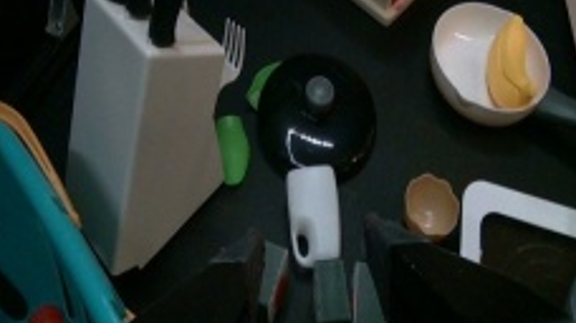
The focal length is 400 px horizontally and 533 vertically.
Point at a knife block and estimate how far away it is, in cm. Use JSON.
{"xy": [142, 152], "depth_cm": 25.2}
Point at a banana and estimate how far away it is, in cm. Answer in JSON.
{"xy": [509, 84], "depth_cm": 38.1}
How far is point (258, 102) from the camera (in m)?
0.370
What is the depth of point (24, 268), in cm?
25.3
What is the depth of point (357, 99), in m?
0.374
